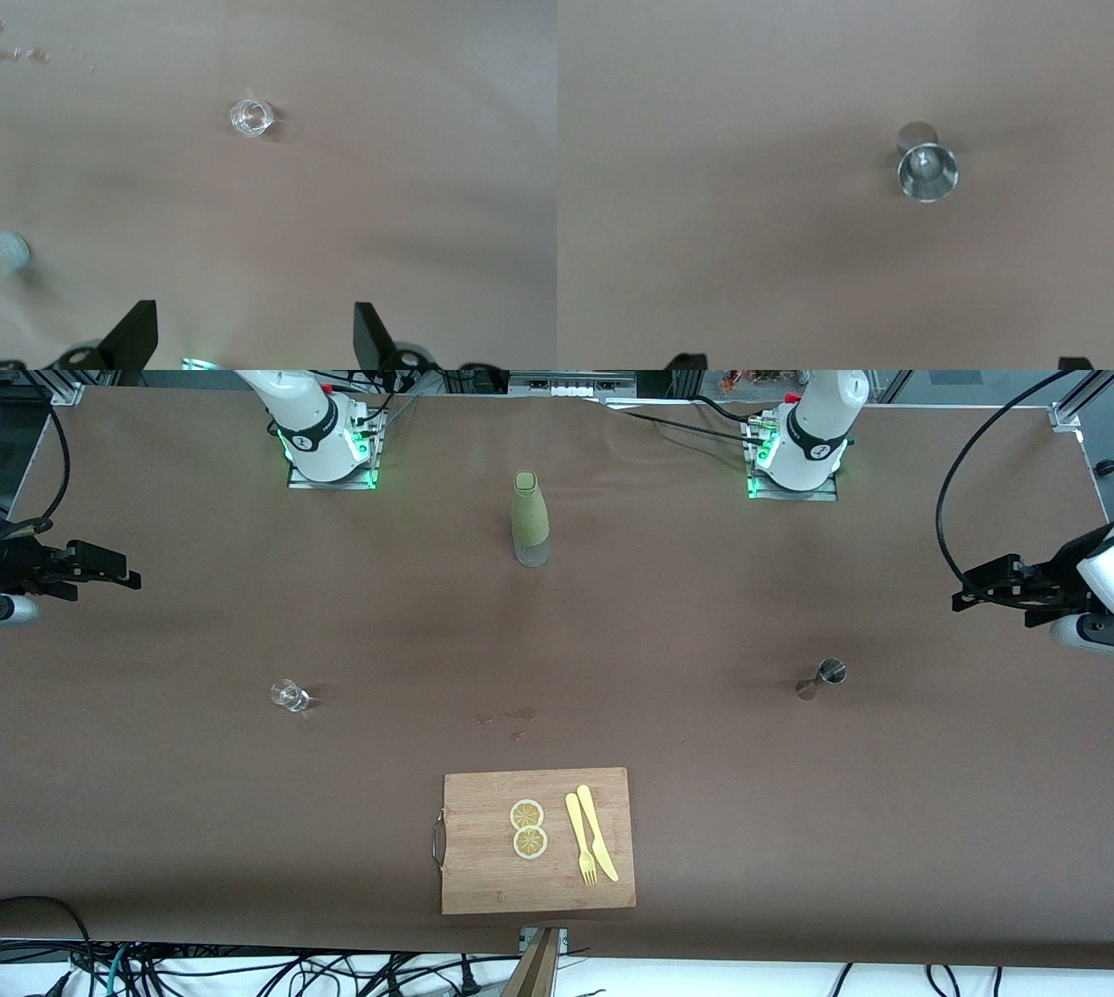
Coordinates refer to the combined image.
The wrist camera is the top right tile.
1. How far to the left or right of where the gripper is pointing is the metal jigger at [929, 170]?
It's 15 millimetres right.
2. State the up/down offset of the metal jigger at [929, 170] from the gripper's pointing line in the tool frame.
Move 10 millimetres up.
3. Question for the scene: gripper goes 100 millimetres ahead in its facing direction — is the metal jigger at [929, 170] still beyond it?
Yes.
